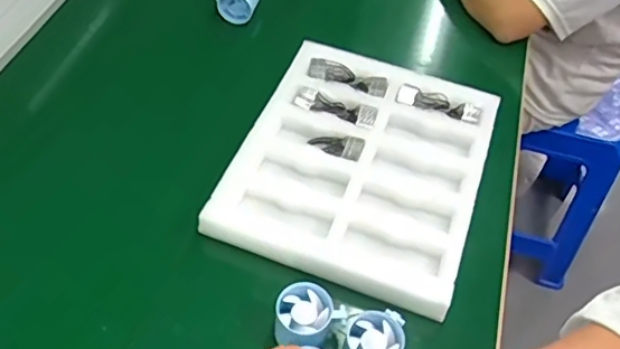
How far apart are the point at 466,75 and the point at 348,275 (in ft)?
1.62

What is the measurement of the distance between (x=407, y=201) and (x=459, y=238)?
84 millimetres

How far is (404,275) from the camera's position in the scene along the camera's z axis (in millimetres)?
656

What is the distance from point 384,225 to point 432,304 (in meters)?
0.11

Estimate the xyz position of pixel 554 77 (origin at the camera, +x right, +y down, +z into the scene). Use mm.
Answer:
(461, -182, 1172)

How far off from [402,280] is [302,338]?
0.444ft

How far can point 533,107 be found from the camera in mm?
1204

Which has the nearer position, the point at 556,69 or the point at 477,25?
the point at 477,25

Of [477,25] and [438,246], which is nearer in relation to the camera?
[438,246]

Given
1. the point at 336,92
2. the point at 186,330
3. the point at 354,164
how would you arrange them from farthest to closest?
the point at 336,92
the point at 354,164
the point at 186,330

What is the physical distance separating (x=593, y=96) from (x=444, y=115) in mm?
527

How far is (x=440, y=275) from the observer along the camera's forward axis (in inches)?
25.79

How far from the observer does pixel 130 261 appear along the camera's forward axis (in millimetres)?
689

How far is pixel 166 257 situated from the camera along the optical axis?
2.280ft

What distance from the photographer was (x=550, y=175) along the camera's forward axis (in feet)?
6.08

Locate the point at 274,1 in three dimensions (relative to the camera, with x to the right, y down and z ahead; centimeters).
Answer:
(-8.5, -41.6, 149.8)

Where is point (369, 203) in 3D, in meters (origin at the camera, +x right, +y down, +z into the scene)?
(0.070, 0.033, 0.726)

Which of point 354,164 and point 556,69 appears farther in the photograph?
point 556,69

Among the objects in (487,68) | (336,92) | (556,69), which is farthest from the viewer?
(556,69)

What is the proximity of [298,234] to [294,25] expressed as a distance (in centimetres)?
92.9

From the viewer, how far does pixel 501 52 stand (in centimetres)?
98.2

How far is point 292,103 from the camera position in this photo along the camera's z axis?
80.3 cm

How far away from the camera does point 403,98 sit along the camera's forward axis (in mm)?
850
